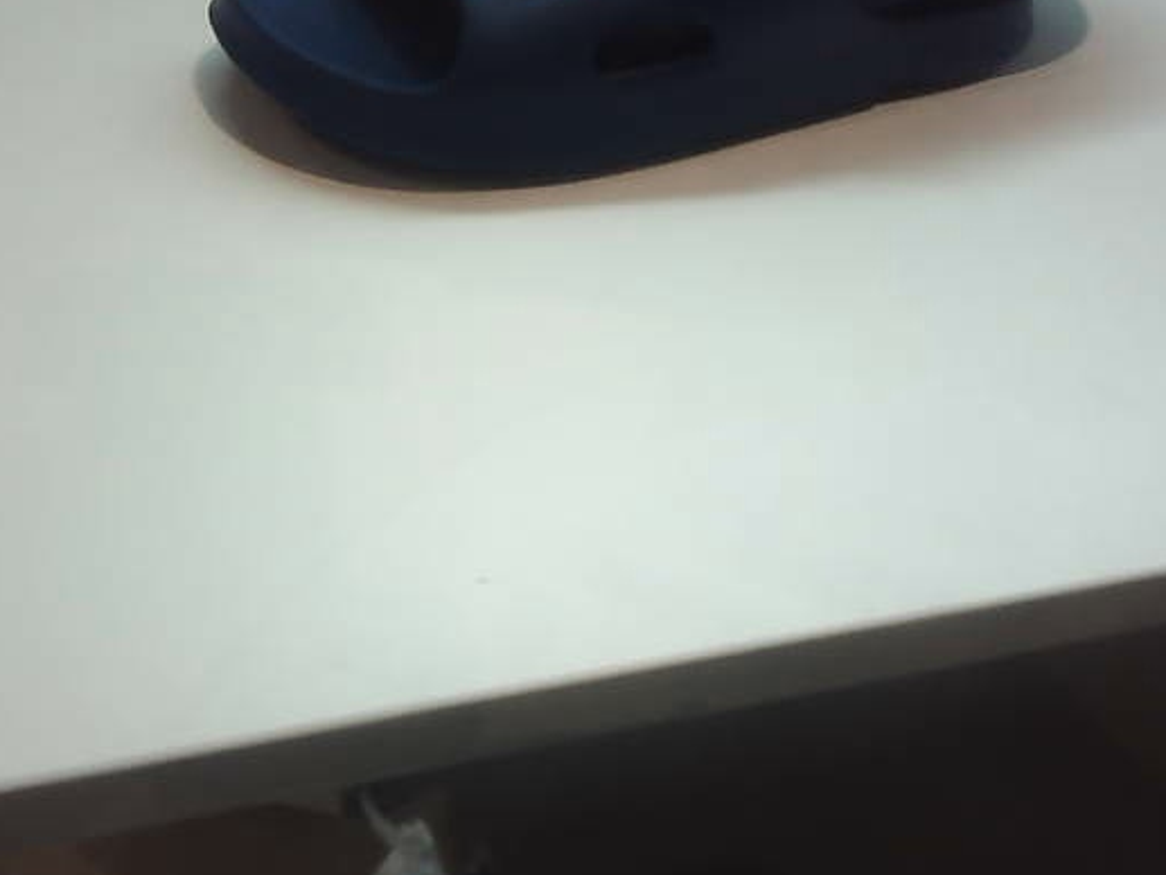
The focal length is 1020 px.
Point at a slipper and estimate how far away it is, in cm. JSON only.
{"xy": [524, 57], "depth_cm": 27.1}
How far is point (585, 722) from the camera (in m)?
0.19
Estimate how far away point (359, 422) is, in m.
0.23
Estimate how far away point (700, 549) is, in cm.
20.9
